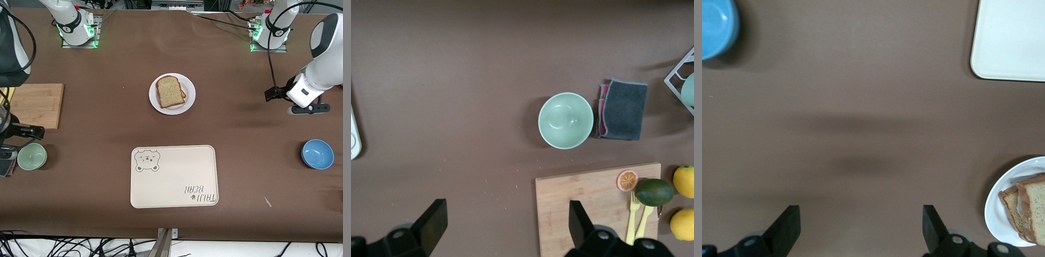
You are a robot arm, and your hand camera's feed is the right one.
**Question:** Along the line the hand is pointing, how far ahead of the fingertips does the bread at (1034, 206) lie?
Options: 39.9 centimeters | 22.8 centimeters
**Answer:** 22.8 centimeters

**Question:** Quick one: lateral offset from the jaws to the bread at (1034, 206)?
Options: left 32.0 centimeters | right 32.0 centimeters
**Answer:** right 32.0 centimeters

